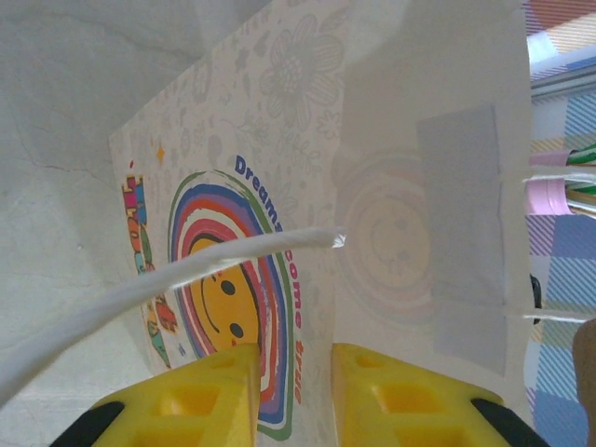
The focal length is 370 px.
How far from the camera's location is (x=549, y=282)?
28.77 inches

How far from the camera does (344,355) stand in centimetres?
8.1

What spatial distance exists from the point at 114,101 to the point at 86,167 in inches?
2.33

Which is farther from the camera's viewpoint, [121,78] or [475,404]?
[121,78]

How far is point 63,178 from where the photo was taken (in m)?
0.278

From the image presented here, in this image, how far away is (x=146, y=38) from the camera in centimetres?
31.5

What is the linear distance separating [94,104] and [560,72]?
0.915 m

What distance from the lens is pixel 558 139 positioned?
2.587 ft

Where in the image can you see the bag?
(391, 186)

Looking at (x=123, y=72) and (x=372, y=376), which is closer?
(x=372, y=376)

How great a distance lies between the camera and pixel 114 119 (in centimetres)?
30.0

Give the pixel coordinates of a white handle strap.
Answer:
[187,270]

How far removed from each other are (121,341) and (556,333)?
77.3cm

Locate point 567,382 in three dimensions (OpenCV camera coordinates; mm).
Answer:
(508, 291, 669)

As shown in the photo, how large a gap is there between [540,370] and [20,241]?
2.802ft

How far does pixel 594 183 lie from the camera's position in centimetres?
53.8

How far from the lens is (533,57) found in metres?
0.757

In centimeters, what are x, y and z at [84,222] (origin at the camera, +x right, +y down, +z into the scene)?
(-16.5, -0.2, 28.8)

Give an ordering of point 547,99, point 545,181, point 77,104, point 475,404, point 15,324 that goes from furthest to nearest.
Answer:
point 547,99 > point 545,181 > point 77,104 > point 15,324 > point 475,404
